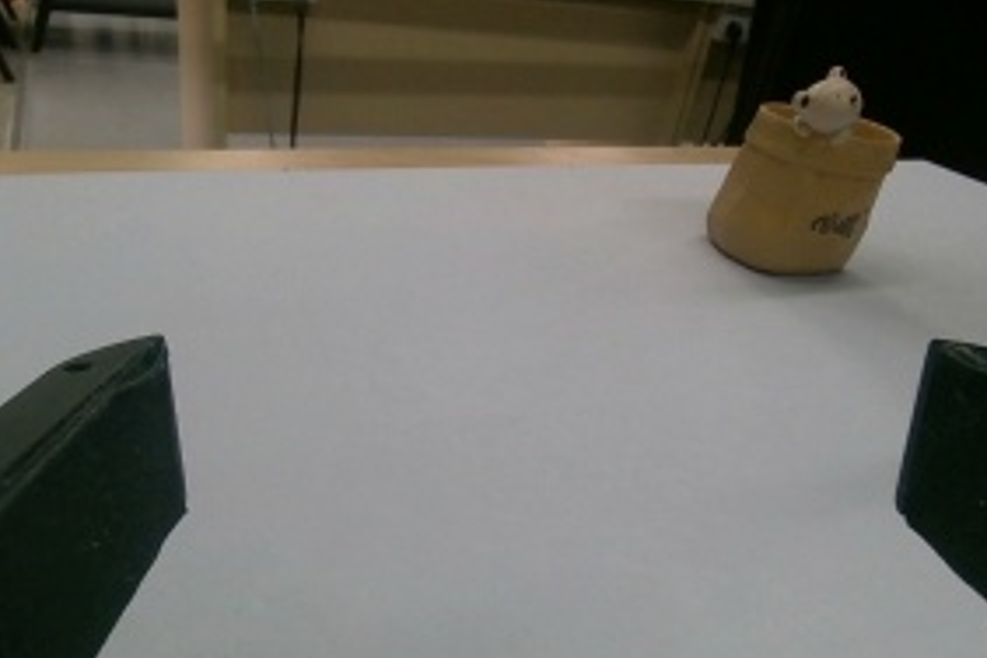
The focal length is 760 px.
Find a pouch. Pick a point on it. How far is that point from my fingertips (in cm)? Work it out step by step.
Where the fingertips would meet: at (530, 370), depth ≈ 11.2 cm
Pouch: at (792, 201), depth ≈ 39.6 cm
Forward = object depth − fingertip depth = 39.6 − 11.2 = 28.4 cm
Right of the fingertips ≈ 16.3 cm
Down from the fingertips ≈ -8.4 cm
Straight-line distance = √(forward² + right² + down²) = √(28.4² + 16.3² + (-8.4)²) = 33.8 cm
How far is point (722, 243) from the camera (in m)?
0.423
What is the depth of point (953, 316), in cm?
40.1
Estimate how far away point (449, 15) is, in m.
1.554
